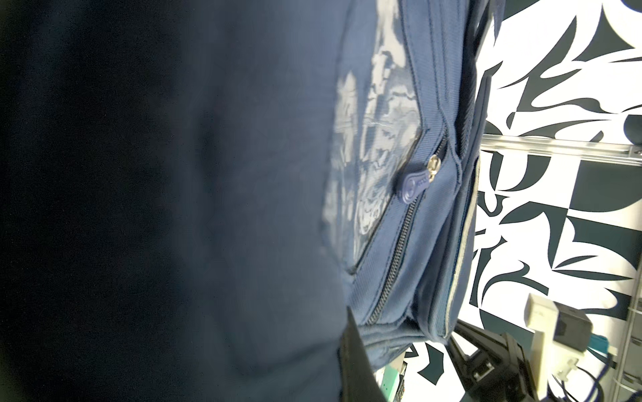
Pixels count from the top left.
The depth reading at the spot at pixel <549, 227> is 627 millimetres.
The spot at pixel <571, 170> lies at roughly 623 millimetres from the camera.
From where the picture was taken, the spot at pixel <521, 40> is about 380 millimetres away.
